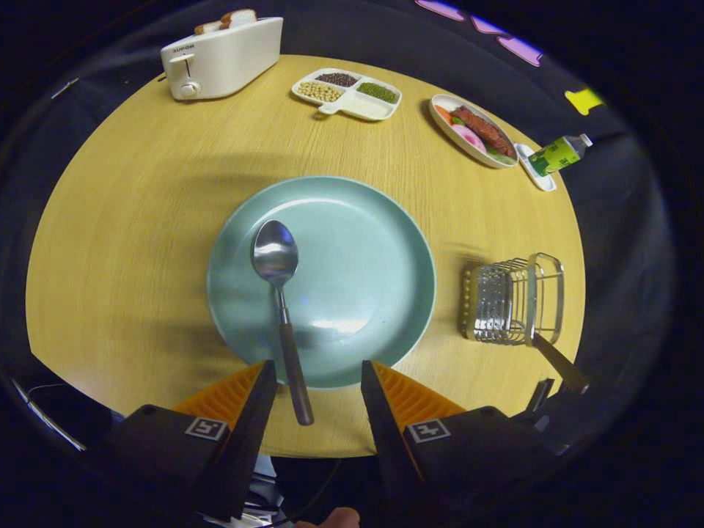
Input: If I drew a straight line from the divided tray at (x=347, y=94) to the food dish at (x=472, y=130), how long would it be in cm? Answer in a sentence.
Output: In the real scene, the divided tray at (x=347, y=94) and the food dish at (x=472, y=130) are separated by 22.7 cm, point to point.
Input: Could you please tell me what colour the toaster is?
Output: The toaster is white.
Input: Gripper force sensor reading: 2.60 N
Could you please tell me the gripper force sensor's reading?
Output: The gripper force sensor reads 2.60 N.
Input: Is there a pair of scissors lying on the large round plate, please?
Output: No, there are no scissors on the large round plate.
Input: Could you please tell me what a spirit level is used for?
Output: A spirit level is used to check whether a surface is perfectly horizontal or vertical.
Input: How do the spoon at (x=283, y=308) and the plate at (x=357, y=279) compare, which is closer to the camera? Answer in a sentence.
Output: Between the spoon at (x=283, y=308) and the plate at (x=357, y=279), the one that comes first in depth is the spoon.
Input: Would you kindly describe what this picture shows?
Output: A gripper's two jaws reach over a light wooden table holding a large plate with a spoon on it, surrounded by a toaster, a divided dish of beans and grains, a dish of food, a bottle and a wire basket with a handle.
